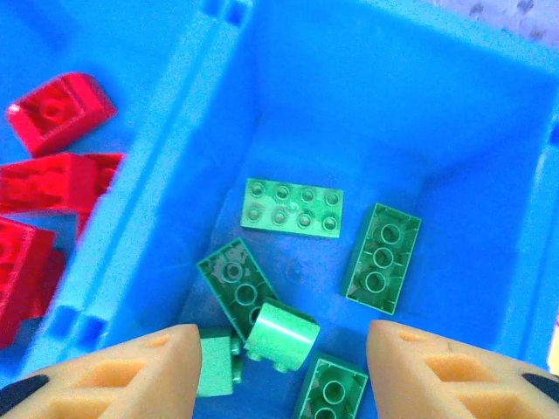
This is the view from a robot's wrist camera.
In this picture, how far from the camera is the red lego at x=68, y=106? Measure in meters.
I'd estimate 0.222 m.
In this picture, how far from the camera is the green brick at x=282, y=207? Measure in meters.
I'd estimate 0.219 m.
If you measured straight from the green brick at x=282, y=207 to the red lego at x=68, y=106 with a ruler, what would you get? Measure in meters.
Approximately 0.156 m.
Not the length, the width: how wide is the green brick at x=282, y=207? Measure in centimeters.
Probably around 3.2 cm.
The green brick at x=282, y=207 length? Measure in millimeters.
I'd guess 63 mm.
